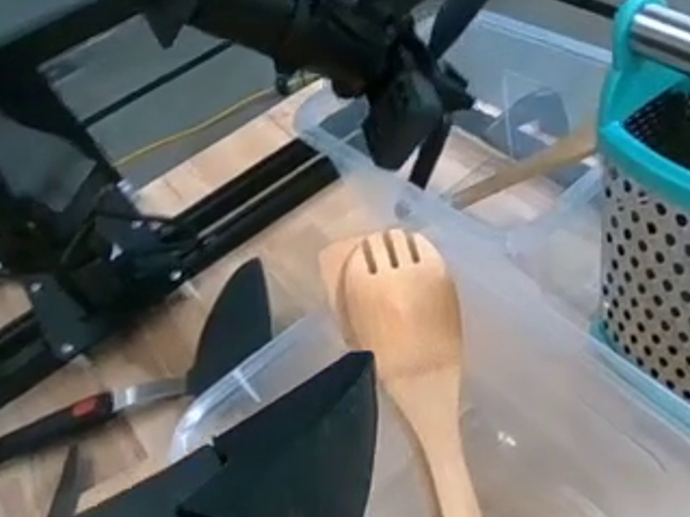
Measured from the camera, pixel (x=589, y=414) is 18 inches away.
Measured from the camera, pixel (x=42, y=399) is 26 inches away.
Measured from the camera, pixel (x=104, y=228) is 28 inches away.
Measured from the camera, pixel (x=563, y=215) is 16 inches away.
